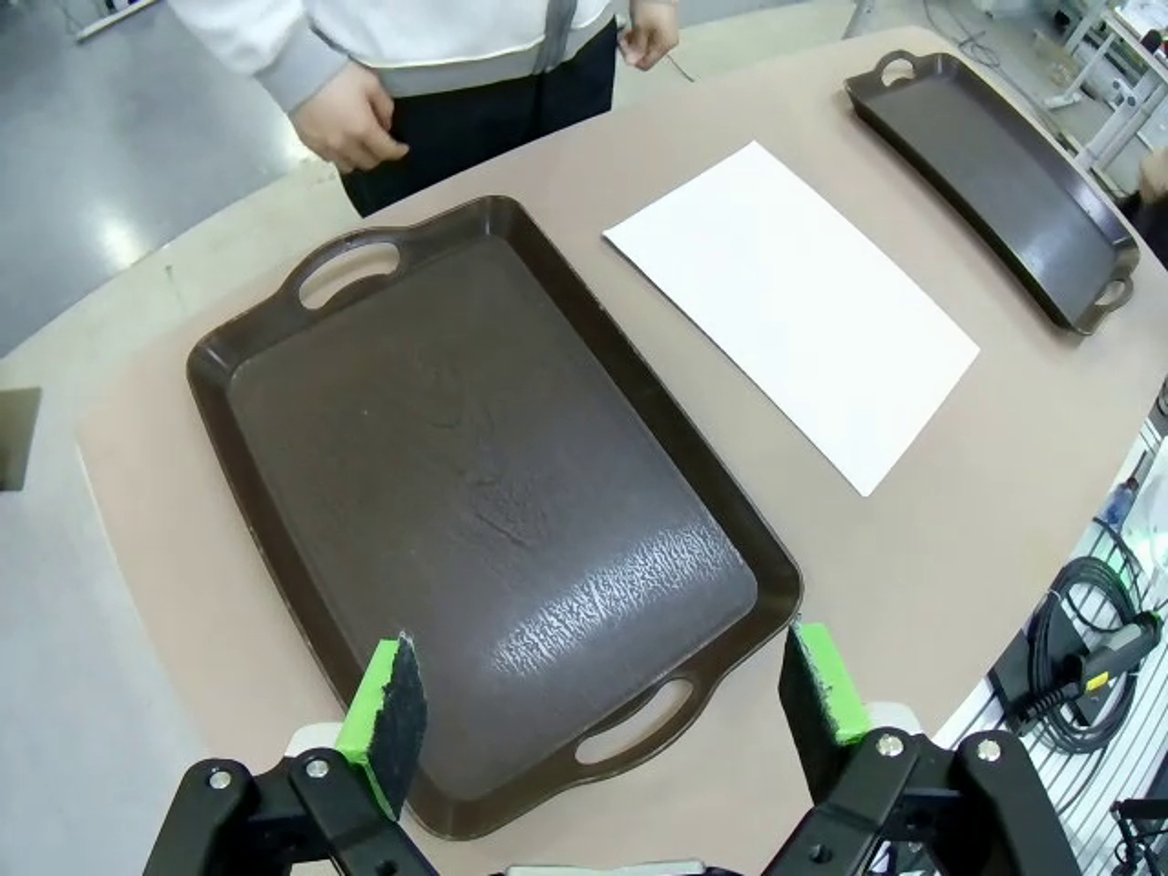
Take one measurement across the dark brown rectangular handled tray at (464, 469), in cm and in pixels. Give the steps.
Actual size ≈ 28.9 cm
Edge pixels: (301, 625), (661, 385)
Size in pixels = √((661 − 301)² + (625 − 385)²) = 433 px
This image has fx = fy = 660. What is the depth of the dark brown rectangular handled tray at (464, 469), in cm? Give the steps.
Depth = focal length × actual size ÷ size in pixels = 660 × 28.9 ÷ 433 = 44.1 cm
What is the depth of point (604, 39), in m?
0.615
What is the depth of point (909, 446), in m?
0.499
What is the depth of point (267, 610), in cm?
38.9
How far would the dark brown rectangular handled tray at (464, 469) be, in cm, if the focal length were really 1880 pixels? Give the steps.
Depth = focal length × actual size ÷ size in pixels = 1880 × 28.9 ÷ 433 = 125.5 cm
